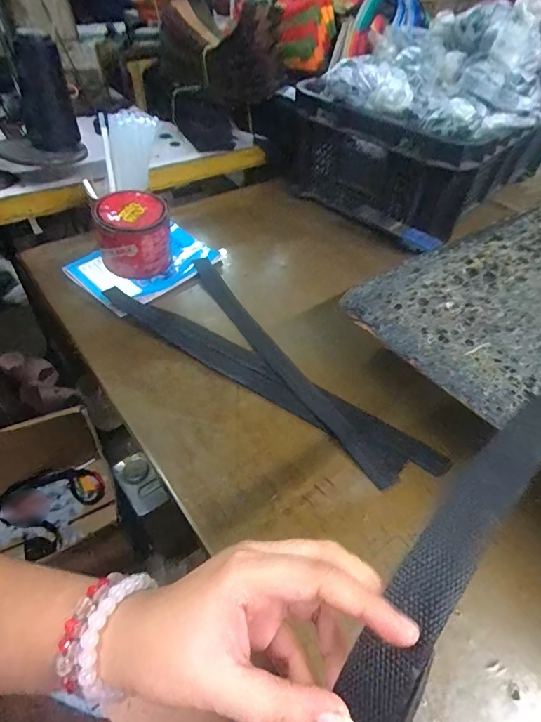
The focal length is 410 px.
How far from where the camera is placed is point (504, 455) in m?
0.213

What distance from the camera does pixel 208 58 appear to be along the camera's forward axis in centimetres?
83.7

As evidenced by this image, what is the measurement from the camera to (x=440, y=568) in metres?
0.177

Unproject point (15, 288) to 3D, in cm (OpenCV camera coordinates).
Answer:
(-104.6, -29.7, 168.3)

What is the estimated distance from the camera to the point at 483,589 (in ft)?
1.169

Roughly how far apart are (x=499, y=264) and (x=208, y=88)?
68.6 centimetres

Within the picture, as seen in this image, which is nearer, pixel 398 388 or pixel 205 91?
pixel 398 388

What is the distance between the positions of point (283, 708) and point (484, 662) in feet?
0.850

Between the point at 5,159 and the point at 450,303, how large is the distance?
0.716 meters

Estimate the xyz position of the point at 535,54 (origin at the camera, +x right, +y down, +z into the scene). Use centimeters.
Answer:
(48.6, -56.2, 75.9)

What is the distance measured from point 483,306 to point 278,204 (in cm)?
53.6

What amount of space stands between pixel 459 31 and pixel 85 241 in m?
0.782

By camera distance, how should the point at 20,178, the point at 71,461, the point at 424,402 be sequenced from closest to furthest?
the point at 424,402
the point at 20,178
the point at 71,461

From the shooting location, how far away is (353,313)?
18.74 inches

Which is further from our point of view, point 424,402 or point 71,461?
point 71,461

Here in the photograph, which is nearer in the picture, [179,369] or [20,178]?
[179,369]

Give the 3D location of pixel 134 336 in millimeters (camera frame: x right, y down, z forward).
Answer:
(-190, -34, 570)

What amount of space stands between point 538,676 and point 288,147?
93.1cm

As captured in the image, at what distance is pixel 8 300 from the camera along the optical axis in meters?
1.716

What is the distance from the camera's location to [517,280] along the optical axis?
1.671 feet

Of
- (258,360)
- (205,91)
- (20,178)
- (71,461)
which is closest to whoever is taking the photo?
(258,360)

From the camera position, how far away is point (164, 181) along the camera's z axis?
83.6 cm

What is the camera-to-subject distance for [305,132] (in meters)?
0.835
